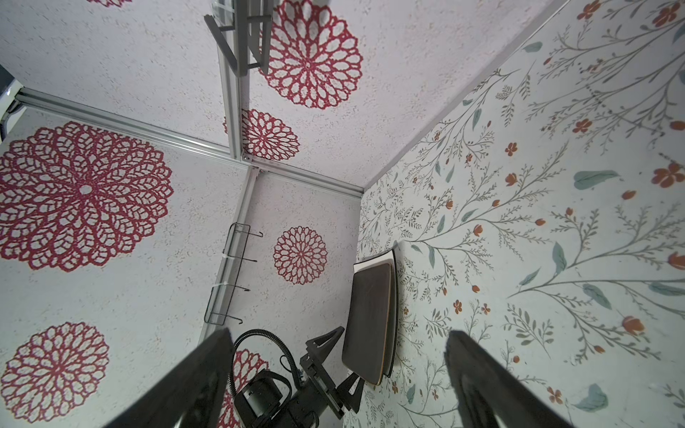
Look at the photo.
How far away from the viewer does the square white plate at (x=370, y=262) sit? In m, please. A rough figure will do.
0.59 m

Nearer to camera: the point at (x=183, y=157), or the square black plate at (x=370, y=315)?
the square black plate at (x=370, y=315)

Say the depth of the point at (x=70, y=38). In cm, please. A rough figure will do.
46 cm

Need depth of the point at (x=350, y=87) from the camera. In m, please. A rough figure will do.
0.49 m

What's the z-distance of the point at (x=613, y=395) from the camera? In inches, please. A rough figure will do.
7 in

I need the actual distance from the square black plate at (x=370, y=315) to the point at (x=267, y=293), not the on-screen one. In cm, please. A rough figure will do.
32 cm

